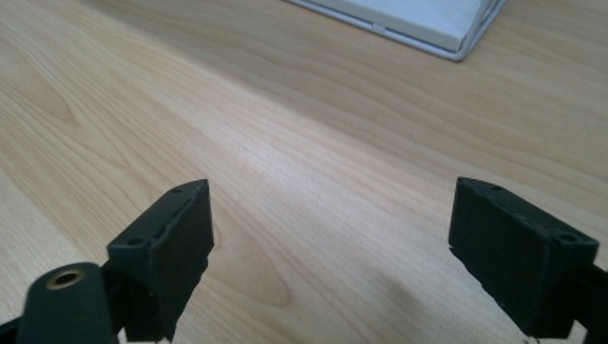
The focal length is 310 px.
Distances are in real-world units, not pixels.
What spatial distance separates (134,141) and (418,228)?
15.4 centimetres

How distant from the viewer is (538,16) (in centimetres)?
24.1

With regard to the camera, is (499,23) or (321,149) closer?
(321,149)

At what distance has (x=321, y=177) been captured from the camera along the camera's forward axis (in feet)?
0.513

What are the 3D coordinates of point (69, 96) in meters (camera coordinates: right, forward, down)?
(-0.143, 0.189, -0.046)

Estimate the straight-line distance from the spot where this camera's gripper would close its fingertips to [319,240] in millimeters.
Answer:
35

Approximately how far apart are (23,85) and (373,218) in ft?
0.763

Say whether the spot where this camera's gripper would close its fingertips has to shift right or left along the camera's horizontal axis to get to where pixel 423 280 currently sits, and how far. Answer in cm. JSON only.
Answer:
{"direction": "right", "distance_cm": 4.1}

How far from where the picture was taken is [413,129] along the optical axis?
0.174m

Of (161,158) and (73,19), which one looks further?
(73,19)

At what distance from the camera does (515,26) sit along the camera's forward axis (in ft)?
0.765

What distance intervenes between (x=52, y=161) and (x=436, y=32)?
239 mm

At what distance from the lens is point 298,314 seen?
121 millimetres

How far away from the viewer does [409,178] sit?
0.156m

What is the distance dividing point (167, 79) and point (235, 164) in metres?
0.086

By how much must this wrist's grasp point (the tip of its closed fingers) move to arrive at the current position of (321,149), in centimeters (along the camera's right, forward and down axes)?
(0.1, 5.4, -1.8)

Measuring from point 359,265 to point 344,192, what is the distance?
0.036 meters

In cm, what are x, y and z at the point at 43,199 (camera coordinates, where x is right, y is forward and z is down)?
(-12.7, 15.1, 1.4)

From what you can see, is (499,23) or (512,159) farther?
(499,23)

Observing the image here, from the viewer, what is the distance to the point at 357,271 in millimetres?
130

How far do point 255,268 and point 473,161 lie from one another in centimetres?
12.2

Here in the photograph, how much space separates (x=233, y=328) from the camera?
0.387ft

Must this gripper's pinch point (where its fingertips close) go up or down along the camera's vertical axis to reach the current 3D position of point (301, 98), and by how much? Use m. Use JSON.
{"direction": "up", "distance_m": 0.051}

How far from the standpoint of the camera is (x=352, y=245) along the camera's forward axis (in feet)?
0.447

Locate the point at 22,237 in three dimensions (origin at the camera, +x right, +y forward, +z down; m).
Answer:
(-0.128, 0.141, 0.030)
